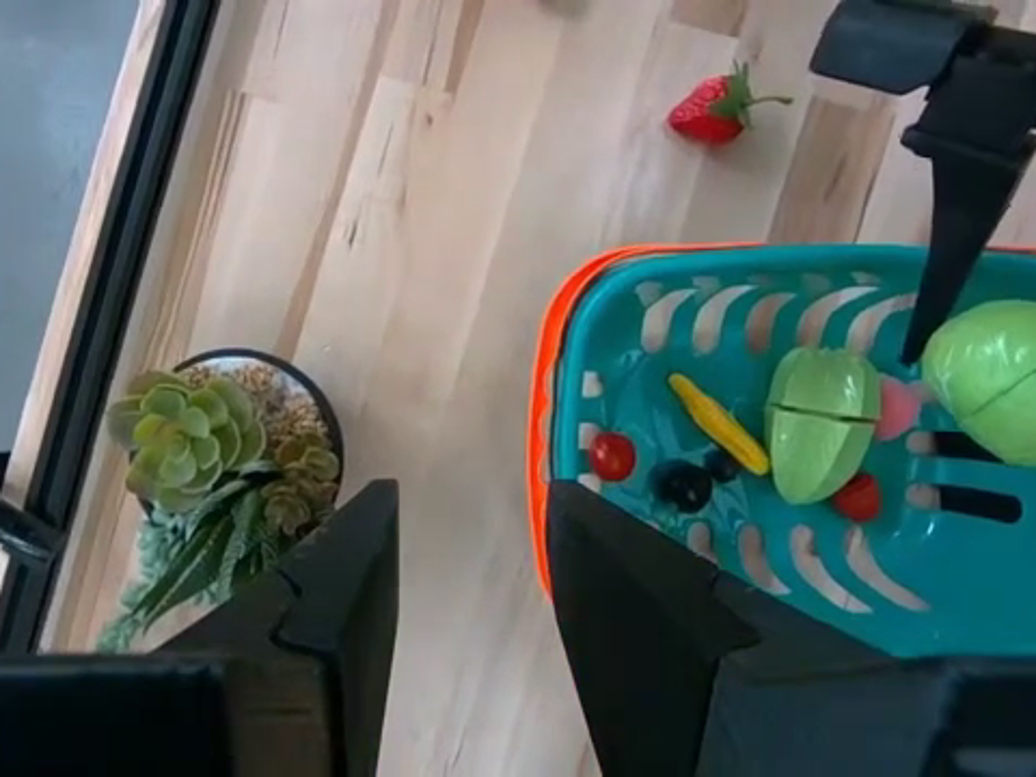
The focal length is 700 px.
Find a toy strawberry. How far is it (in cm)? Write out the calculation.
Position in the image: (713, 108)
Edge pixels: (705, 79), (741, 131)
Apparent span = sqrt((741 - 705)**2 + (131 - 79)**2) = 63 px
Actual span ~ 3.1 cm
Distance = focal length * actual span / apparent span = 700 * 3.1 / 63 = 34.4 cm
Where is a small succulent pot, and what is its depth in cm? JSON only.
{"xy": [219, 462], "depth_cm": 30.6}
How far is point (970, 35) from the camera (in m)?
0.18
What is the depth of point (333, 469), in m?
0.31
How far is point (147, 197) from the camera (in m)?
0.38
